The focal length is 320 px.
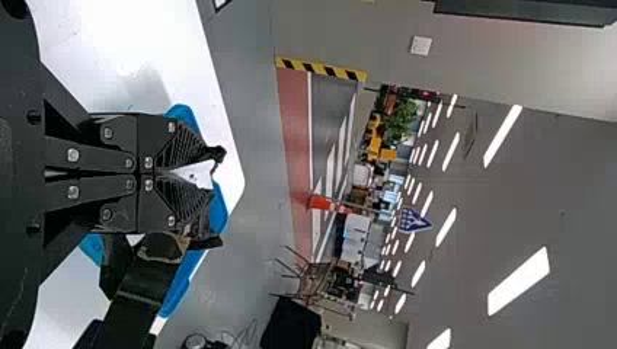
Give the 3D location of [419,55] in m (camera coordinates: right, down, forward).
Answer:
(0.809, -0.858, 2.286)

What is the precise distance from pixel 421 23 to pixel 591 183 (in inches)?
74.99

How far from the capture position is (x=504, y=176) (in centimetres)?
412.7

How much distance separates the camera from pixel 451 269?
5.256 m

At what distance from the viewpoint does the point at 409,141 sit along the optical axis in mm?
10256

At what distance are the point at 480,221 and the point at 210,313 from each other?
12.665 ft

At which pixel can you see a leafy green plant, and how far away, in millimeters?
(400, 119), 10090 millimeters

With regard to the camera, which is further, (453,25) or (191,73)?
(453,25)

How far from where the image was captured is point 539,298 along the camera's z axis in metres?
2.803

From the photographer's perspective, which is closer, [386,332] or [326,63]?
[326,63]

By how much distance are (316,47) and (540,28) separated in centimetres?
149.0

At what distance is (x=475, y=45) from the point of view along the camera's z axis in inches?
82.98

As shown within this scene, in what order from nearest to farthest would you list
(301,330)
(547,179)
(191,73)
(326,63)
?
(191,73) → (326,63) → (547,179) → (301,330)

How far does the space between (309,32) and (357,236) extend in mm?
7193

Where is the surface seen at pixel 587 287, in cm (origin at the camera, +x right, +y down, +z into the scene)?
(204.5, 83.9, 229.4)

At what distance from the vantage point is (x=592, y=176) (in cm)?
251.1

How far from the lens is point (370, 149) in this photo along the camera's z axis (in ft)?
32.691

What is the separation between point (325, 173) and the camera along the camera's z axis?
6103 mm
